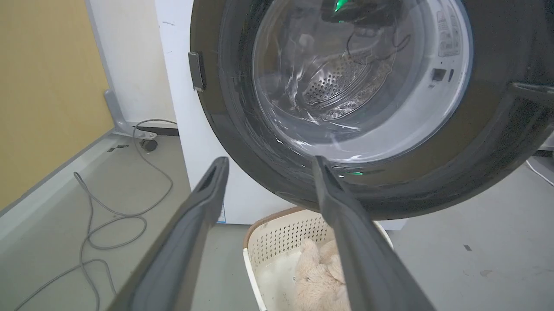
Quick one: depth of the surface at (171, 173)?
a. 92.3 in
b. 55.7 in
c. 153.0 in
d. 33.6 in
d
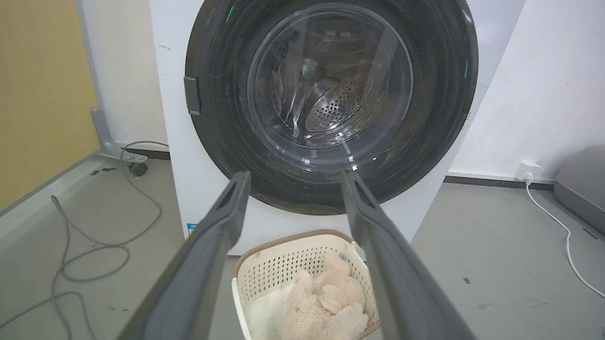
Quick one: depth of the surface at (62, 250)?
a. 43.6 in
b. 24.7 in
b
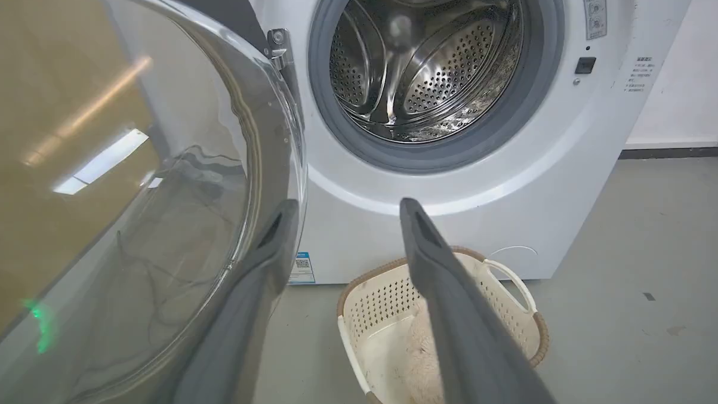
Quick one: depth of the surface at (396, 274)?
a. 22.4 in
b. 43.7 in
a
